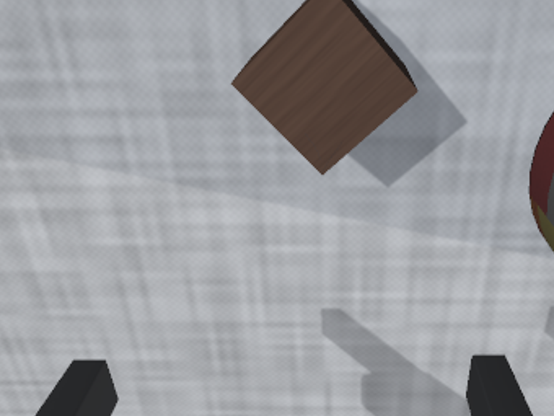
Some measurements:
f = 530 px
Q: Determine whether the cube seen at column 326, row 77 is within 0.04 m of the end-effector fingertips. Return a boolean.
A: false
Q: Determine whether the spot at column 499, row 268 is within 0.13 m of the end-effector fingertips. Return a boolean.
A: true
